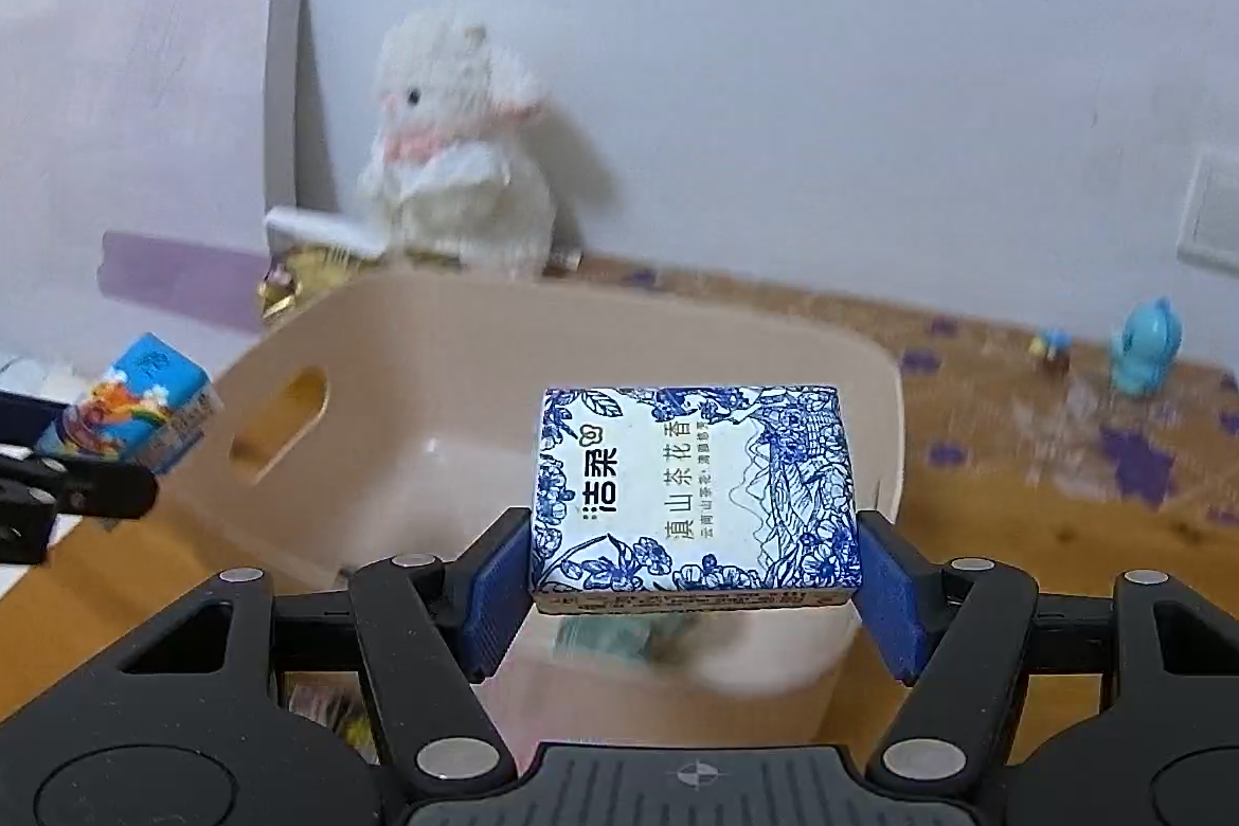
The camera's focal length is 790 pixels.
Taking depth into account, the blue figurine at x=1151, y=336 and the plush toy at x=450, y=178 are 52.5 centimeters apart.
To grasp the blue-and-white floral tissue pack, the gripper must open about 5.6 centimeters.
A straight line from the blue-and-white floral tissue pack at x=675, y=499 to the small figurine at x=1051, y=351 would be 49.4 centimeters long.
